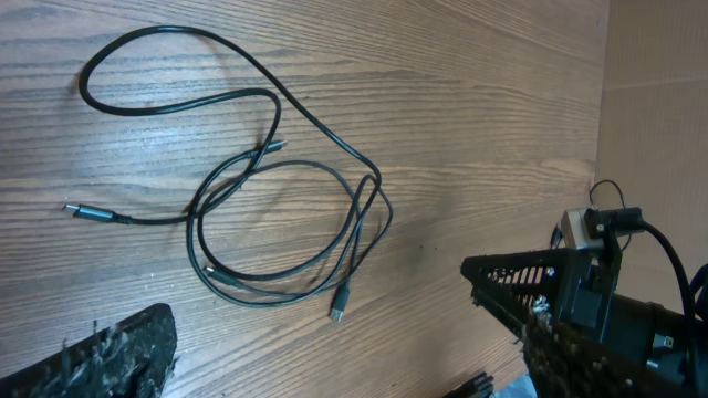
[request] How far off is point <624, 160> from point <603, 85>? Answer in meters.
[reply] 0.176
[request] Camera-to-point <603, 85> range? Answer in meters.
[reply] 0.802
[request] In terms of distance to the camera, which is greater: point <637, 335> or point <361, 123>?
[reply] point <361, 123>
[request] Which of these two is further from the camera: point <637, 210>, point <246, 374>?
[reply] point <246, 374>
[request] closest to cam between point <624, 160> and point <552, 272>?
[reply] point <552, 272>
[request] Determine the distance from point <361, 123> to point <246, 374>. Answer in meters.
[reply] 0.297
